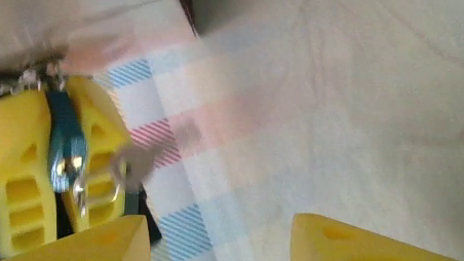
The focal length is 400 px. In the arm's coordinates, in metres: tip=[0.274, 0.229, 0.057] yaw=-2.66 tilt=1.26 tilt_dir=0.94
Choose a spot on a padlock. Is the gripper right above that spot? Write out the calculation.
Padlock: at (63, 132)
Spot straight below the gripper: (387, 170)
Error right in the picture ≈ -0.048 m
Error up in the picture ≈ -0.011 m (measured parallel to the ground, though from here the point appears above the landing spot)
Picture right, in the arm's axes = (cos(yaw), sin(yaw)) = (cos(-2.66), sin(-2.66)) = (-0.886, -0.463)
Picture up, in the arm's axes = (-sin(yaw), cos(yaw)) = (0.463, -0.886)
Move = error right * picture right + error up * picture up = -0.048 * (-0.886, -0.463) + (-0.011) * (0.463, -0.886) = (0.037, 0.032) m
New position = tip + move = (0.274, 0.229) + (0.037, 0.032) = (0.311, 0.261) m
Distance to move = sqrt(0.037^2 + 0.032^2) = 0.049 m
Lined up (within 0.02 m)? 0.049 >= 0.02, so no
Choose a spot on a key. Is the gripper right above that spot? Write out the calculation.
Key: at (133, 165)
Spot straight below the gripper: (387, 170)
Error right in the picture ≈ -0.048 m
Error up in the picture ≈ -0.044 m
Picture right, in the arm's axes = (cos(yaw), sin(yaw)) = (cos(-2.66), sin(-2.66)) = (-0.886, -0.463)
Picture up, in the arm's axes = (-sin(yaw), cos(yaw)) = (0.463, -0.886)
Move = error right * picture right + error up * picture up = -0.048 * (-0.886, -0.463) + (-0.044) * (0.463, -0.886) = (0.022, 0.061) m
New position = tip + move = (0.274, 0.229) + (0.022, 0.061) = (0.296, 0.290) m
Distance to move = sqrt(0.022^2 + 0.061^2) = 0.065 m
Lined up (within 0.02 m)? 0.065 >= 0.02, so no
